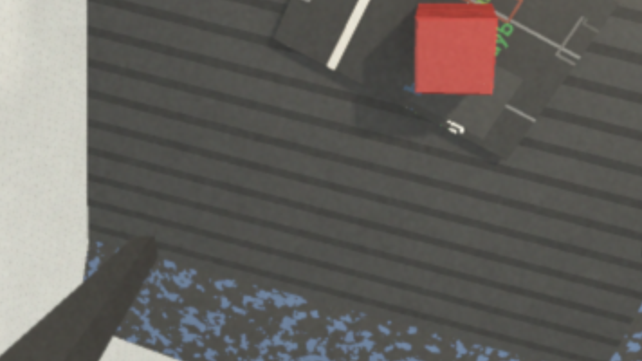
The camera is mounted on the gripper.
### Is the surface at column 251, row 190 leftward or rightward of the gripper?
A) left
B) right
A) left

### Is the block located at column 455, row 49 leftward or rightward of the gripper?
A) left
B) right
B) right

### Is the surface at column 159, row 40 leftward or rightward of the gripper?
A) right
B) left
B) left

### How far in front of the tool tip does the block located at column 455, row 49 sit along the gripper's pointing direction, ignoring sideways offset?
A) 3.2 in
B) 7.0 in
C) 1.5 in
B) 7.0 in

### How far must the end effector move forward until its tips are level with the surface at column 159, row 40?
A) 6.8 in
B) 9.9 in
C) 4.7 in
B) 9.9 in

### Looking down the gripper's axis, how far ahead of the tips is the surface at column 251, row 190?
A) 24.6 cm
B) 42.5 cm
A) 24.6 cm

